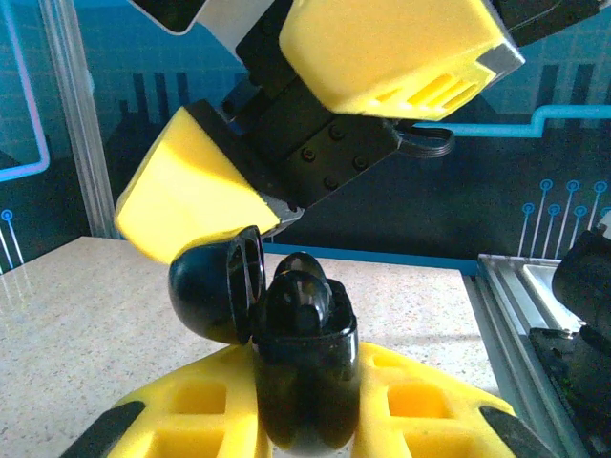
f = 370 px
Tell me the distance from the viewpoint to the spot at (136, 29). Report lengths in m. 0.632m.
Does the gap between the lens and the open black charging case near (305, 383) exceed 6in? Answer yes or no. No.
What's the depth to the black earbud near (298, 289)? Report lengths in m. 0.065m.
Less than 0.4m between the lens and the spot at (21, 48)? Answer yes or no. No.
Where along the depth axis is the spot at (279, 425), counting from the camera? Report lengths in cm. 6.4cm.
